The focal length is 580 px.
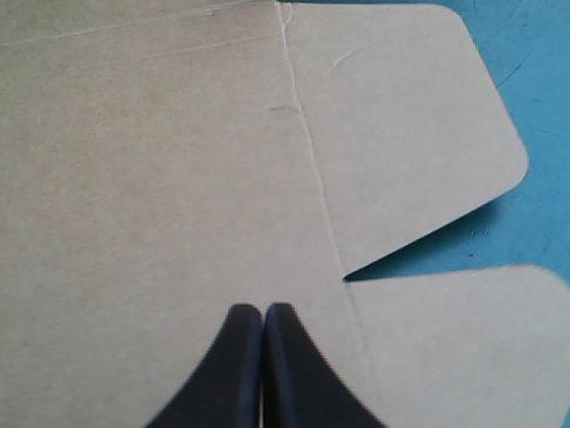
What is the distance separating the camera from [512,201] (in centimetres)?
29.7

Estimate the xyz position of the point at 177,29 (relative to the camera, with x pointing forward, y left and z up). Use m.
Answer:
(0.342, 0.065, 0.111)

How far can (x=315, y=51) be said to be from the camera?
0.339 meters

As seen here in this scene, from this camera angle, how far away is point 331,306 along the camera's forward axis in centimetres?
25.9

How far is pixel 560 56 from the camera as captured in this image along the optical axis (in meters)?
0.351

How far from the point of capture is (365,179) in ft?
0.933

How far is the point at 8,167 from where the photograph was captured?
11.27 inches

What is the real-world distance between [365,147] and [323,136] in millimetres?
22

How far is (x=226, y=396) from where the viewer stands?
84mm

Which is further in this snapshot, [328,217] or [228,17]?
[228,17]

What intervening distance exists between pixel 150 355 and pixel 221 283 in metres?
0.044

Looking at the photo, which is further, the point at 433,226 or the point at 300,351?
the point at 433,226

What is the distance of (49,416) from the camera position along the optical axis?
0.228m

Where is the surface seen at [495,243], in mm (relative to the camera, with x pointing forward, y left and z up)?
(284, -100, -14)

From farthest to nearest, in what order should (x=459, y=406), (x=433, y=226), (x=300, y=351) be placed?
1. (x=433, y=226)
2. (x=459, y=406)
3. (x=300, y=351)

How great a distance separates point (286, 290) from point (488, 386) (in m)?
0.091

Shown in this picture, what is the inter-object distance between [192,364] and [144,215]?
0.250 feet

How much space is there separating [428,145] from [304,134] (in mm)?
63

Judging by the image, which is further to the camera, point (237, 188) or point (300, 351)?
point (237, 188)

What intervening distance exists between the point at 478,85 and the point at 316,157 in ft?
0.340

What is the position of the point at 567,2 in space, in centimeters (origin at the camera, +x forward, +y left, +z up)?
(37.6, -17.8, 13.4)

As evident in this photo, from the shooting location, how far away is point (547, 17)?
369mm

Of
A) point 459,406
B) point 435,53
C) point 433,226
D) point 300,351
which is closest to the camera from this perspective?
point 300,351
